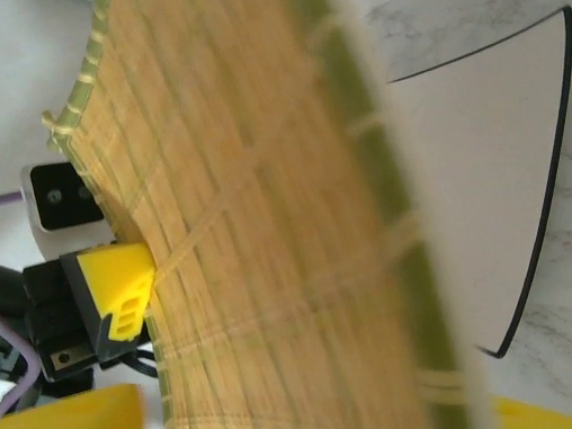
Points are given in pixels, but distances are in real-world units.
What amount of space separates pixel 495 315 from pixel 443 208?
0.102 metres

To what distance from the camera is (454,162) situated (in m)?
0.361

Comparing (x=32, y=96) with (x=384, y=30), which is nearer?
(x=384, y=30)

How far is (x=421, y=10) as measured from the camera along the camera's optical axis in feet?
1.477

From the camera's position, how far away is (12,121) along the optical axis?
62.8cm

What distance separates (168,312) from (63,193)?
0.139m

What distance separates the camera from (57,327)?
0.820ft

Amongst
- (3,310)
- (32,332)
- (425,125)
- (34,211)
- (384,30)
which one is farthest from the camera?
(384,30)

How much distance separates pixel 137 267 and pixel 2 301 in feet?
0.499

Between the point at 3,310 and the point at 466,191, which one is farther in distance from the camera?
the point at 466,191

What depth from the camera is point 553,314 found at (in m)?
0.255

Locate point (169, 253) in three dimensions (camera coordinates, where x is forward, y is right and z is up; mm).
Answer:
(174, -46, -16)

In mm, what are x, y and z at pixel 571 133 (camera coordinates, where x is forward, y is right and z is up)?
(271, 175, 50)

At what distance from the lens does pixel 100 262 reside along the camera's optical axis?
0.217m

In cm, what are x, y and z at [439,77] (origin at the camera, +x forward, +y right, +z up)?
(40.1, 13.8, 12.3)

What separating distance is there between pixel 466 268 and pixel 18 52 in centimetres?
64.4

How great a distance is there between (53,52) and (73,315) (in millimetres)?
524

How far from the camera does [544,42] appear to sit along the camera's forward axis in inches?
11.59

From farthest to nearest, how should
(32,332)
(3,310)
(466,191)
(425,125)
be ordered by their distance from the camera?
(425,125) → (466,191) → (3,310) → (32,332)

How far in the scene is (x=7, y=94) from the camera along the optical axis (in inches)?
24.52

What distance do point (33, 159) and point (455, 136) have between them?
0.574 m

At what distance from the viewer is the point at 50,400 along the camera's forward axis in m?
0.311

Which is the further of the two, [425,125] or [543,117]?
[425,125]
